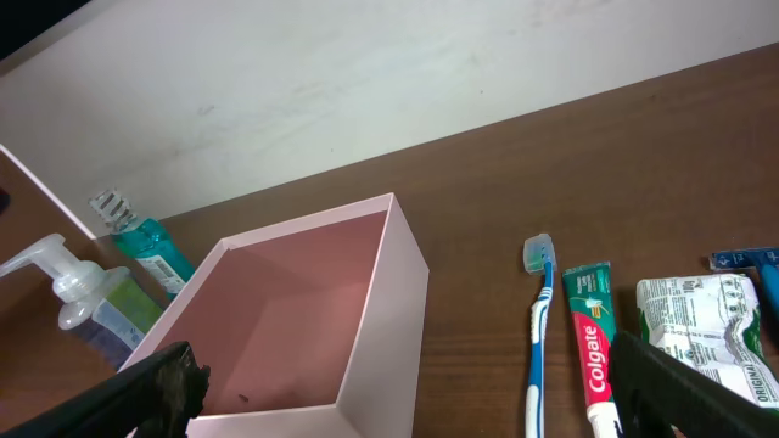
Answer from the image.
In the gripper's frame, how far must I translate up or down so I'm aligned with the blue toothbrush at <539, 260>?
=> 93 mm down.
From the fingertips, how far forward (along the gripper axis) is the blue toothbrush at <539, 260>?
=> 205 mm.
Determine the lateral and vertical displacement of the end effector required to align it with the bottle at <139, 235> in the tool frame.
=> 265 mm left / 119 mm down.
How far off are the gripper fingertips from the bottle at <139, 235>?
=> 416 mm.
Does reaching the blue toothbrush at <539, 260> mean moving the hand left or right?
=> Right.
